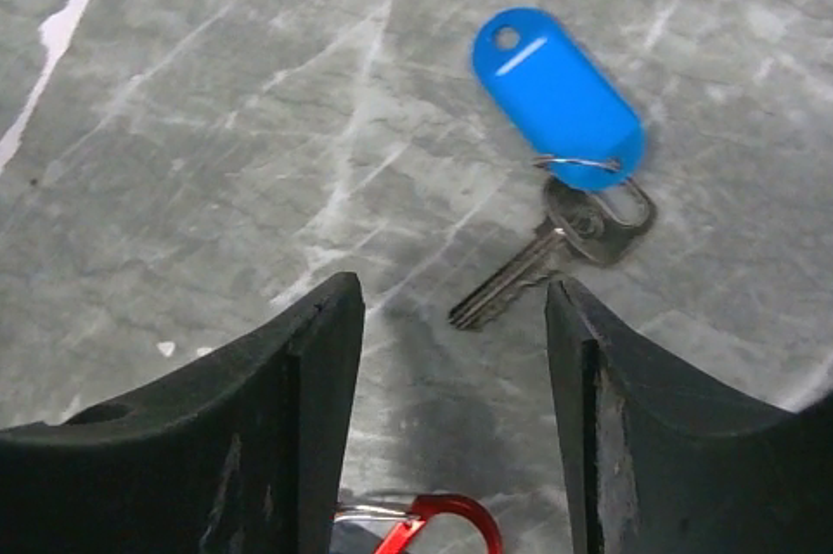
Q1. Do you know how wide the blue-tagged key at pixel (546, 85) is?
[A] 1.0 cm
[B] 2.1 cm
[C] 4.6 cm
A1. B

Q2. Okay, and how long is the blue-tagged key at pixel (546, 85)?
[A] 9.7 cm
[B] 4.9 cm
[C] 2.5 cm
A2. B

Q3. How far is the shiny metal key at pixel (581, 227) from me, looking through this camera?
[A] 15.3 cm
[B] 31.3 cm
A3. A

